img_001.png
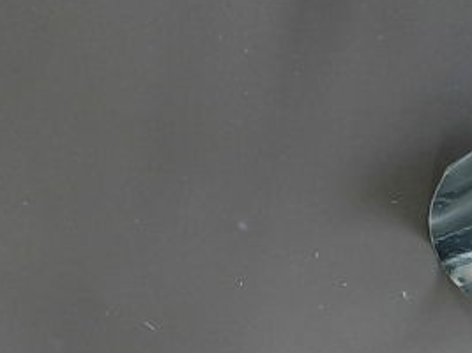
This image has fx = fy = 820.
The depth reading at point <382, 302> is thirty-seven centimetres.
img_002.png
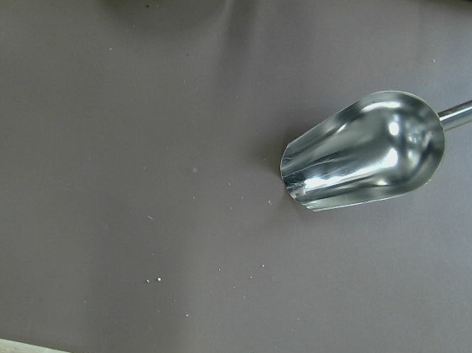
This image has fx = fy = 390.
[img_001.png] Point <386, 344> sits thirty-seven centimetres from the camera.
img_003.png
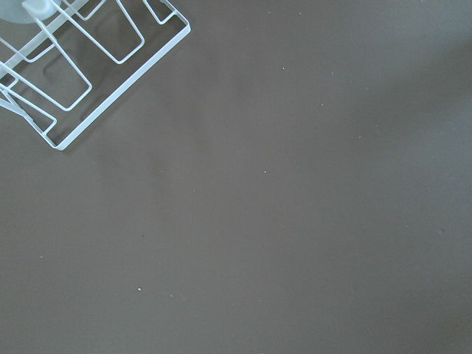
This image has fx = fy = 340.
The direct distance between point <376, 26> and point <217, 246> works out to thirty-four centimetres.
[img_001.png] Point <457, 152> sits thirty-eight centimetres from the camera.
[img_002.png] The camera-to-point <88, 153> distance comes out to thirty-eight centimetres.
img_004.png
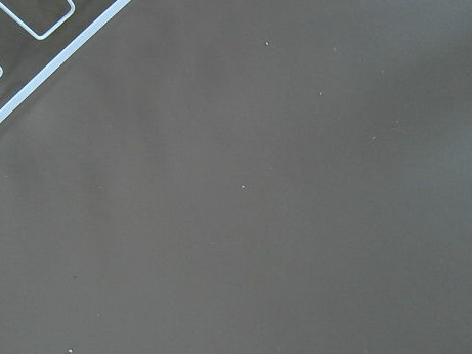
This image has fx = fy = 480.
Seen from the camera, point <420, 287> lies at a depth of forty-one centimetres.
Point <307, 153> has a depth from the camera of forty-two centimetres.
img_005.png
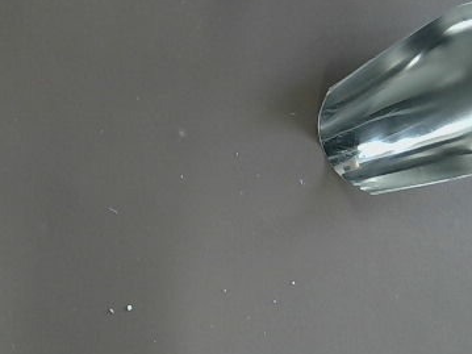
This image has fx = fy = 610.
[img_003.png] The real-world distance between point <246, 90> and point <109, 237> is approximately twenty-five centimetres.
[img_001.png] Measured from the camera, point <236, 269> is thirty-eight centimetres away.
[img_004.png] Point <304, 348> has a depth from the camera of forty centimetres.
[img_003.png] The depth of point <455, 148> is forty-one centimetres.
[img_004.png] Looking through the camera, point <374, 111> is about forty-three centimetres away.
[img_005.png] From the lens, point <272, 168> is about thirty-eight centimetres away.
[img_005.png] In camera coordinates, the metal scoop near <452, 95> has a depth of thirty-six centimetres.
